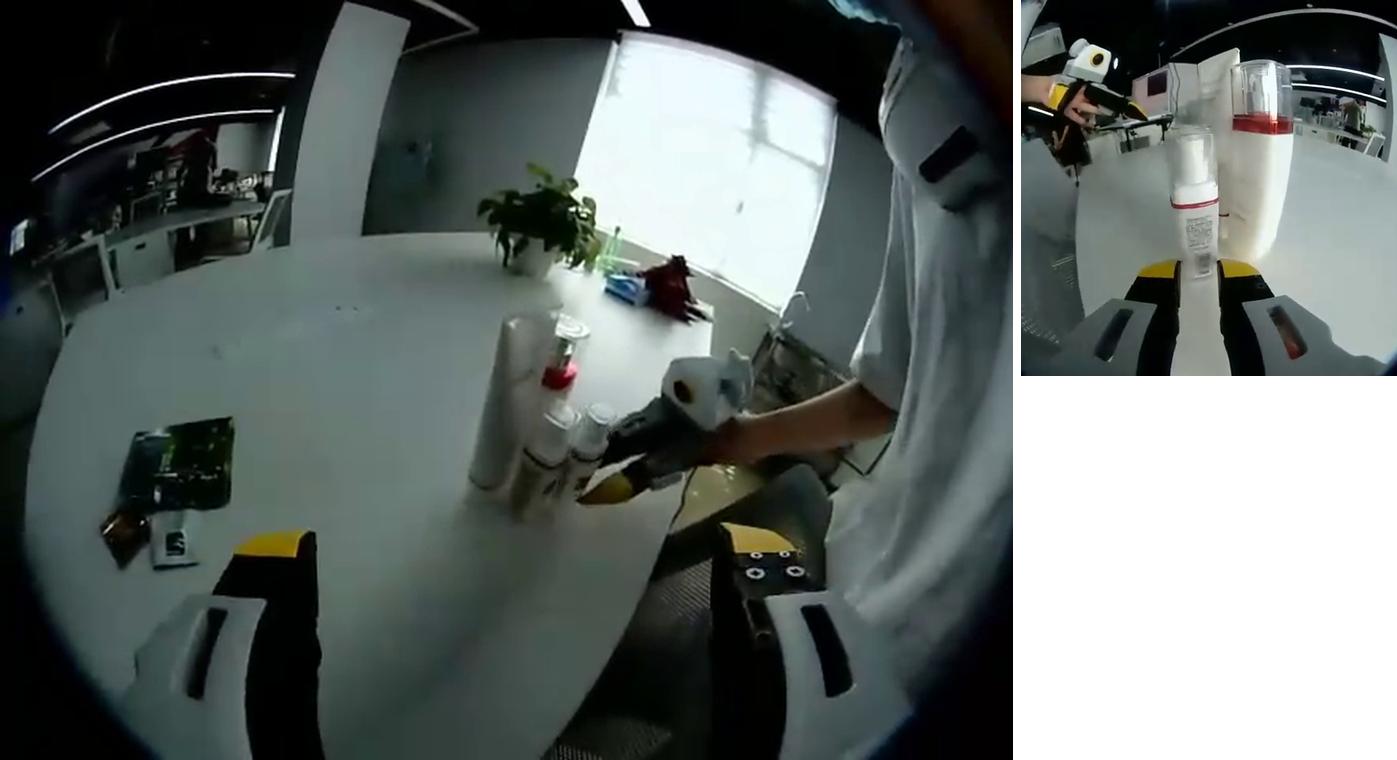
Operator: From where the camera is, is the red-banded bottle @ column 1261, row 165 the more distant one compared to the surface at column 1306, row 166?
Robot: nope
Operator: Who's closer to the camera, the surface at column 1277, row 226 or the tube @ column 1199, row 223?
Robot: the tube @ column 1199, row 223
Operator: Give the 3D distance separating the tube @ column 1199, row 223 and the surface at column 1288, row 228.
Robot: roughly 14.7 cm
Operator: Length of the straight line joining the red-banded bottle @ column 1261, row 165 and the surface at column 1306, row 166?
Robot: roughly 38.0 cm
